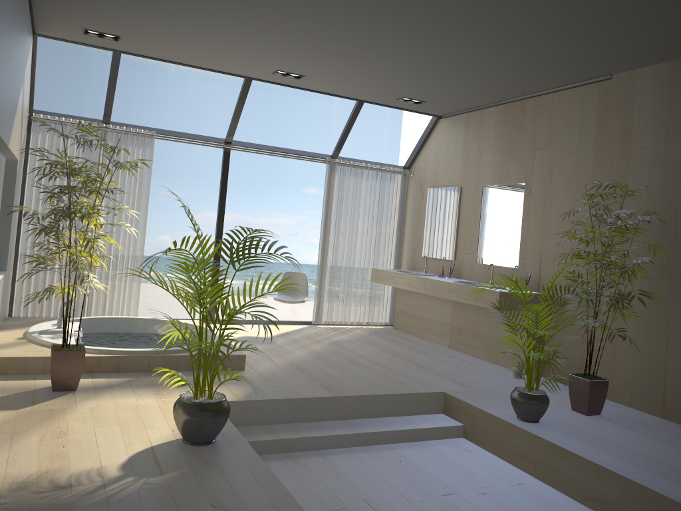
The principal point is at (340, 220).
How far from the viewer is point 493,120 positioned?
21.3 ft

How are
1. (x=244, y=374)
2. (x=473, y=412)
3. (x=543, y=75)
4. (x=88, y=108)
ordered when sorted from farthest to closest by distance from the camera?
1. (x=88, y=108)
2. (x=543, y=75)
3. (x=244, y=374)
4. (x=473, y=412)

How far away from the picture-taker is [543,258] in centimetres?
565

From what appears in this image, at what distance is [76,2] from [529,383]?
436cm

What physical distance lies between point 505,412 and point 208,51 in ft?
13.2

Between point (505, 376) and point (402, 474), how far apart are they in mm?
2145

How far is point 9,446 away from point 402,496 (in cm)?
205

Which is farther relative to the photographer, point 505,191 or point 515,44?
point 505,191

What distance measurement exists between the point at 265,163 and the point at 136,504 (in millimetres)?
15381

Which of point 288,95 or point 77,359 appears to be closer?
point 77,359

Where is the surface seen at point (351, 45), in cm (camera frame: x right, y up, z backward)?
(9, 147, -496)

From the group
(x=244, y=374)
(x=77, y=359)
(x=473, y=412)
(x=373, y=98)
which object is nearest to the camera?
(x=77, y=359)

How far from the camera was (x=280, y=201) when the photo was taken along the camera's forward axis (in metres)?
17.5

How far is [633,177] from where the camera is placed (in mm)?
4841

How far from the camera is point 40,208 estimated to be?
236 inches

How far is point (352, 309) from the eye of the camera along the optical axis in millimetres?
7541

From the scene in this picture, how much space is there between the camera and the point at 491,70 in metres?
5.31

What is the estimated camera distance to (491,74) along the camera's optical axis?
5417mm

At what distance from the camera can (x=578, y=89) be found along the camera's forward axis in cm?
545

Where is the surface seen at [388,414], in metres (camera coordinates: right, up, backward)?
(0.36, -1.46, -4.42)

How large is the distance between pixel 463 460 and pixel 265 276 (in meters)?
13.9

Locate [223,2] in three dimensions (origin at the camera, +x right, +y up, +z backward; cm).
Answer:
(-85, 157, -425)

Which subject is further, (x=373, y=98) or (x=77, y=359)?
(x=373, y=98)
